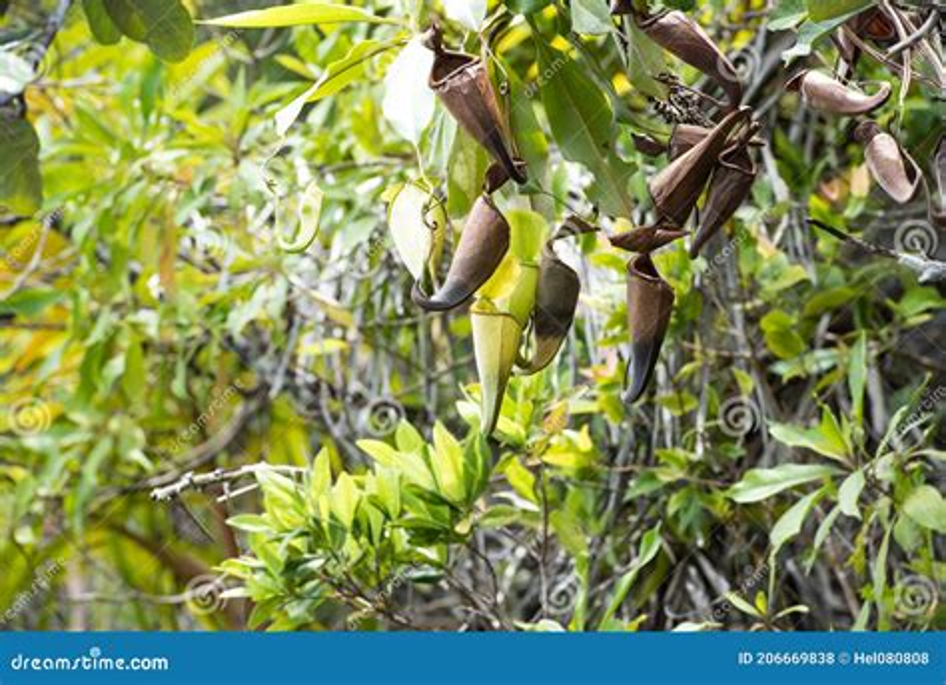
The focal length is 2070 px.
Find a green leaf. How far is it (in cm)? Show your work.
Pixel: (585, 128)
Opposite edges: (543, 44), (625, 216)
Size in pixels = sqrt((625 - 543)**2 + (216 - 44)**2) = 191 px
True size ~ 16.1 cm
Distance = focal length * true size / size in pixels = 2070 * 16.1 / 191 = 174.5 cm
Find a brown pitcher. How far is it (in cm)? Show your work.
Pixel: (472, 102)
Opposite edges: (430, 32), (521, 182)
Size in pixels = sqrt((521 - 430)**2 + (182 - 32)**2) = 175 px
True size ~ 13.1 cm
Distance = focal length * true size / size in pixels = 2070 * 13.1 / 175 = 155.0 cm
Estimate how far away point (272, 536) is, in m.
2.24
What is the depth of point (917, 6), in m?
1.73
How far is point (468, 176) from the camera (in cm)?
169.3
